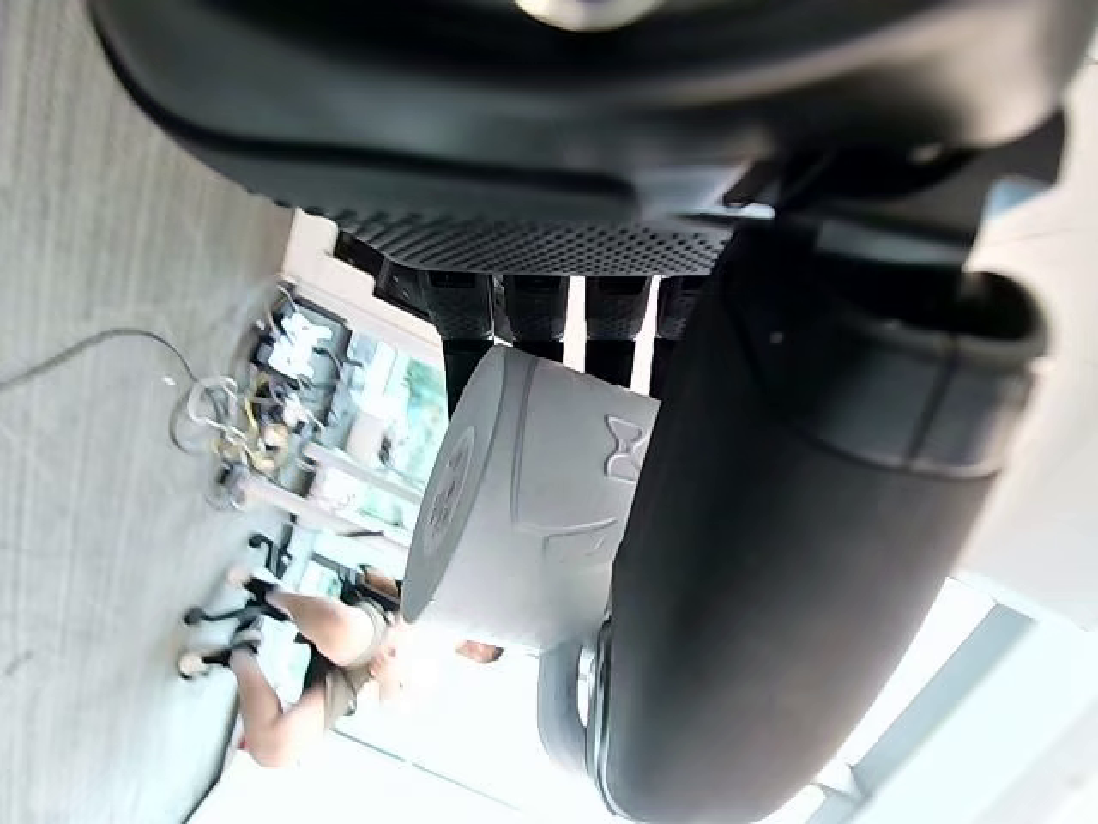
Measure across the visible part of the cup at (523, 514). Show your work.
True size ≈ 5.8 cm
Endpoints: (490, 642), (562, 367)
Apparent size = √((562 − 490)² + (642 − 367)²) = 284 px
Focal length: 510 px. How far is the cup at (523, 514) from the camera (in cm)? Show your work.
Distance from the camera = focal length × true size / apparent size = 510 × 5.8 / 284 = 10.4 cm
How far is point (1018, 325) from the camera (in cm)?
4.5
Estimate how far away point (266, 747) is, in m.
1.812
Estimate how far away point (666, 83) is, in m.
0.041
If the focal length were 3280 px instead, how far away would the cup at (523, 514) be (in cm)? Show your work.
Distance from the camera = focal length × true size / apparent size = 3280 × 5.8 / 284 = 67.0 cm
